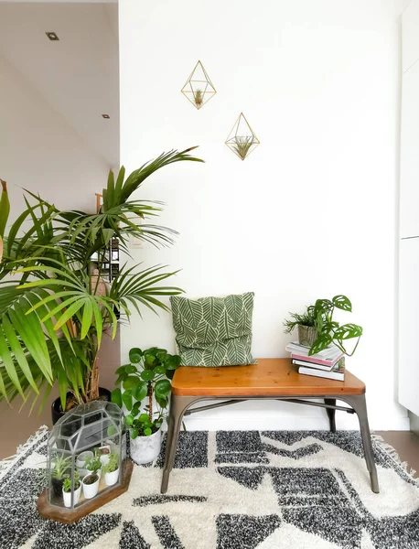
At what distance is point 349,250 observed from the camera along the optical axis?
1.83m

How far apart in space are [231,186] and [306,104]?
65 centimetres

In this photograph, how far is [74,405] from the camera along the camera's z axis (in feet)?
4.86

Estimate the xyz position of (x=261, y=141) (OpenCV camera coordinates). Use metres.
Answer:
(0.30, -0.78, 1.80)

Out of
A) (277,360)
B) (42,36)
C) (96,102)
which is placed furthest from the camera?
(96,102)

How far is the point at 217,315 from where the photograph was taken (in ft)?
5.33

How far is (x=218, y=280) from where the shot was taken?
5.99 feet

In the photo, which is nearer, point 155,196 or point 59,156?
point 155,196

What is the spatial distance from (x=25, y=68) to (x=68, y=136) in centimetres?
142

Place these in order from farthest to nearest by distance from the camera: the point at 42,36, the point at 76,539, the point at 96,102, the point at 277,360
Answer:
the point at 96,102 → the point at 42,36 → the point at 277,360 → the point at 76,539

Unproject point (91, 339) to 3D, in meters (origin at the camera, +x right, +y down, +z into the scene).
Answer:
(-0.54, 0.29, 1.39)

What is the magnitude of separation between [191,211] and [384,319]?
1.32 m

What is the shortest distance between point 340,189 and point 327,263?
45 cm

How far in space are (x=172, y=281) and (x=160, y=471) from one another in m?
0.97

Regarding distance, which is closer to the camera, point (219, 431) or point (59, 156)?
point (219, 431)

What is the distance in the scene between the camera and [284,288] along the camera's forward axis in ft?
5.98

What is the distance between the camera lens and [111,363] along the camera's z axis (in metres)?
3.00

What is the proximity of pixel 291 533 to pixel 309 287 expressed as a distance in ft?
3.81

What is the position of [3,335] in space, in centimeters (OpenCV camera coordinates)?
(-53, 16, 79)

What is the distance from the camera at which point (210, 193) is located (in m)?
1.81

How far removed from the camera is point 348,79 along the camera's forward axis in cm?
180

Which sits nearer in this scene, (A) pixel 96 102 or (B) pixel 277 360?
(B) pixel 277 360

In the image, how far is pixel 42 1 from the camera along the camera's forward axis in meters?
1.90
